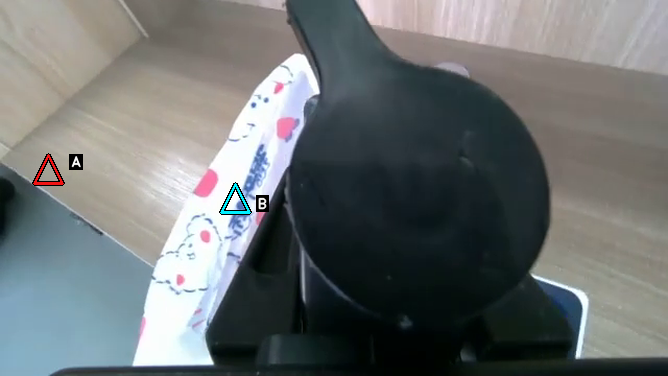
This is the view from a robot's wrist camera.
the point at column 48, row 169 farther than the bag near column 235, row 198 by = 18.9cm
